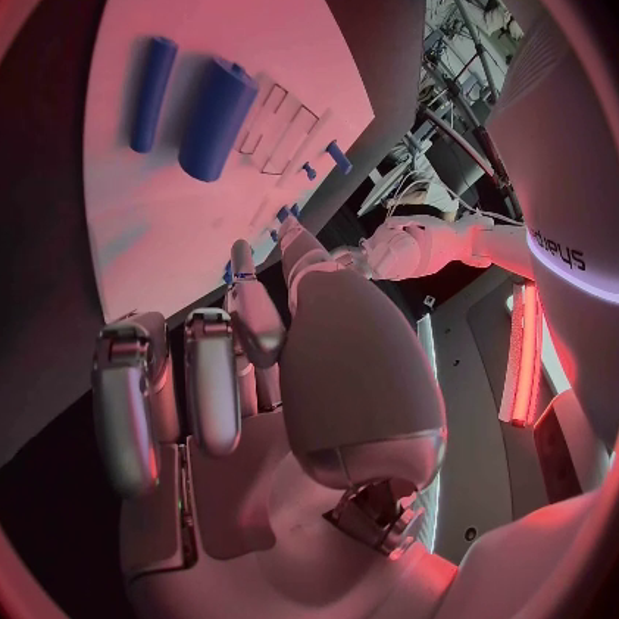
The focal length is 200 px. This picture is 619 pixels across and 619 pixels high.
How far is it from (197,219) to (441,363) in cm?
262.3

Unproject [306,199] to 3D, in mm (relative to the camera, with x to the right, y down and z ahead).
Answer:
(-4, -184, 390)

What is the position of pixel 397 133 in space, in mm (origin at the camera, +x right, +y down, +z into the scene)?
(275, -412, 471)

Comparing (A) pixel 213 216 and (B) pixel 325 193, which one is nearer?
(A) pixel 213 216

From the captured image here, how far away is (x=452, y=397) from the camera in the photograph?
172.9cm

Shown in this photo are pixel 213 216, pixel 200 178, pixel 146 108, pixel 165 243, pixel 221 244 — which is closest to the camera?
pixel 146 108

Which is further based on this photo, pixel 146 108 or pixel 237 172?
pixel 237 172

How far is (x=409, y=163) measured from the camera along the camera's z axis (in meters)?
1.248

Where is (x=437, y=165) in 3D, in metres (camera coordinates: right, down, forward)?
(0.942, -0.800, 1.122)

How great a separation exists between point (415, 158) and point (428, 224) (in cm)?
108.9

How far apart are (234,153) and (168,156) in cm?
6.5

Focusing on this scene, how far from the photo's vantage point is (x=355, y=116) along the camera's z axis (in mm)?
247

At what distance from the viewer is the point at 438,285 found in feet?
8.236

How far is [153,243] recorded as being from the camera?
148 mm

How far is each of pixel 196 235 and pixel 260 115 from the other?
13.3 centimetres

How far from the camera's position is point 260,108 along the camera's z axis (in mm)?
116

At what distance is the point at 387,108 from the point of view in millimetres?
297

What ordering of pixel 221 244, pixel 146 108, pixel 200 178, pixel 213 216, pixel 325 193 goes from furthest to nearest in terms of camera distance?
pixel 325 193 → pixel 221 244 → pixel 213 216 → pixel 200 178 → pixel 146 108

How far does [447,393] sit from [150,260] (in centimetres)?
244.4

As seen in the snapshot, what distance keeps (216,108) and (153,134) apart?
4.0 cm

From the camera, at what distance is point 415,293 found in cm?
268.1

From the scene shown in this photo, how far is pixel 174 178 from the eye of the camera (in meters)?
0.117
